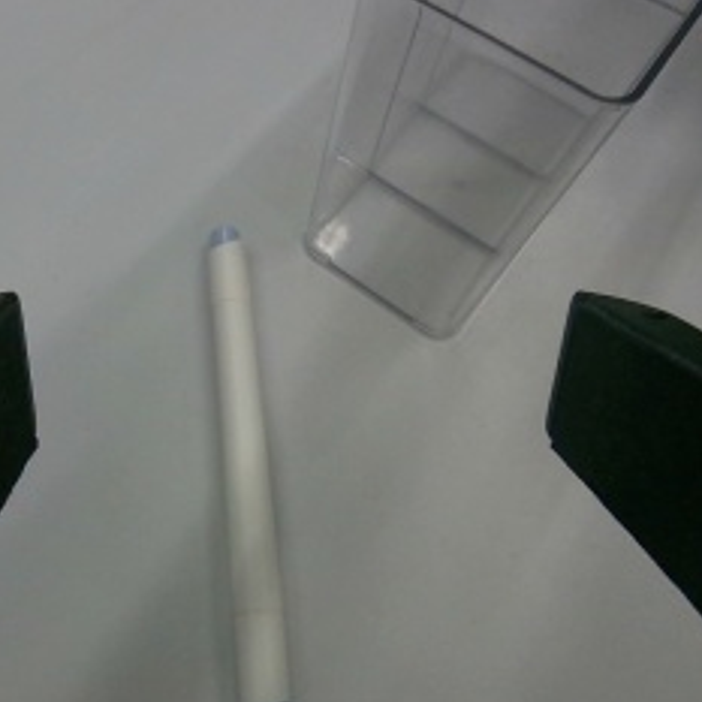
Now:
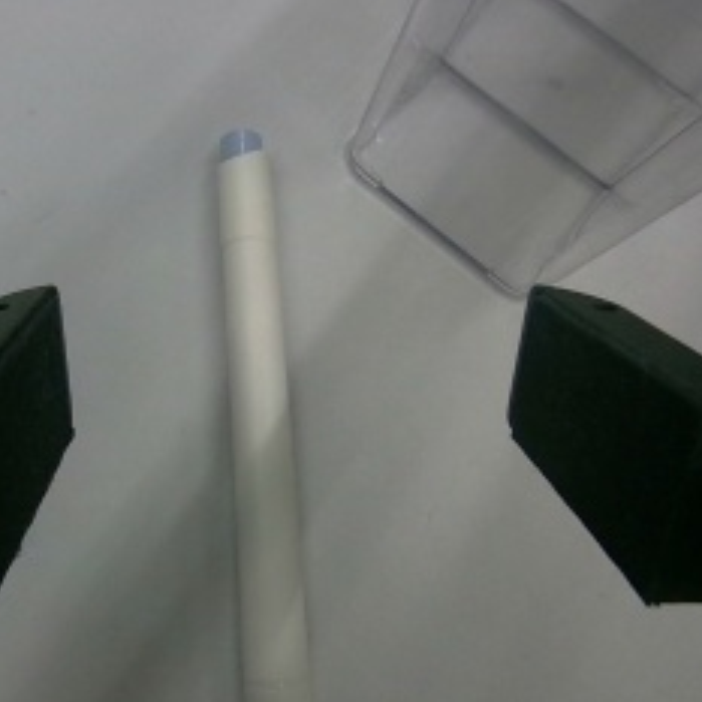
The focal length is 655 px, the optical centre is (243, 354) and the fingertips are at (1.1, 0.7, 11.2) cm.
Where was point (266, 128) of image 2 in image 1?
[243, 226]
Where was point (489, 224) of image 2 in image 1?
[412, 285]
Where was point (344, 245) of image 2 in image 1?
[304, 306]
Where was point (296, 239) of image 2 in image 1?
[268, 303]
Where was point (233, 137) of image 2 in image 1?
[218, 231]
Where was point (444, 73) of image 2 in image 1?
[373, 181]
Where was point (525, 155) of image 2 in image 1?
[437, 235]
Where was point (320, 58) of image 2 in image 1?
[282, 176]
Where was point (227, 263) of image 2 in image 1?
[215, 319]
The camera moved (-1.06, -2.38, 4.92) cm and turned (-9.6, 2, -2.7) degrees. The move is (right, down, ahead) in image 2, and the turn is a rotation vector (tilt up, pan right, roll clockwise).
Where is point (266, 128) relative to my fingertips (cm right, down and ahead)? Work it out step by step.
Same point in image 1: (243, 226)
Lens distortion: small
With the camera's turn undone = (243, 226) rotated by (9.6, -2, 2.7) degrees = (229, 107)
Shift in x = 229 - 266 = -37 px
Pixels from centre = 229 - 243 = -14 px
Depth = (focal length * move right - pixels from centre * move ahead) / shift = (655 * (-1.06) - (-14) * 4.92) / (-37) = (-694.3 - (-68.88)) / (-37) = -625.42 / (-37) = 16.9 cm
Right of the camera = (x - centre x) * depth / focal length = (266 - 243) * 16.9 / 655 = 0.6 cm
Down from the camera = (y - centre y) * depth / focal length = (128 - 354) * 16.9 / 655 = -5.8 cm
From the fingertips = (right, down, depth) - fingertips = (0.6, -5.8, 16.9) - (1.1, 0.7, 11.2) = (-0.5, -6.5, 5.7) cm
If I closed now, would that point be between the fingertips? no
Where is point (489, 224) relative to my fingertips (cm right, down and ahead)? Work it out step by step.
Same point in image 1: (412, 285)
Lens distortion: small
With the camera's turn undone = (412, 285) rotated by (9.6, -2, 2.7) degrees = (398, 180)
Shift in x = 398 - 489 = -91 px
Pixels from centre = 398 - 243 = 155 px
Depth = (focal length * move right - pixels from centre * move ahead) / shift = (655 * (-1.06) - 155 * 4.92) / (-91) = (-694.3 - 762.6) / (-91) = -1456.9 / (-91) = 16.0 cm
Right of the camera = (x - centre x) * depth / focal length = (489 - 243) * 16.0 / 655 = 6.0 cm
Down from the camera = (y - centre y) * depth / focal length = (224 - 354) * 16.0 / 655 = -3.2 cm
From the fingertips = (right, down, depth) - fingertips = (6.0, -3.2, 16.0) - (1.1, 0.7, 11.2) = (4.9, -3.9, 4.8) cm
If I closed now, would that point be between the fingertips? no
